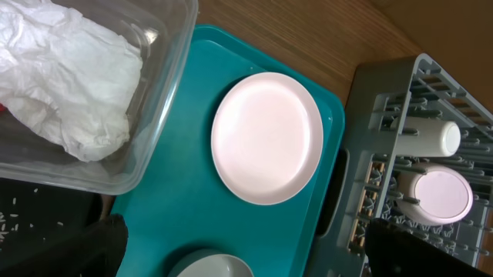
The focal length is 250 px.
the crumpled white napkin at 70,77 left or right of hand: left
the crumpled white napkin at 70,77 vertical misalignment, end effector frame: up by 0.023 m
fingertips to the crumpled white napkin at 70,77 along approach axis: 0.161 m
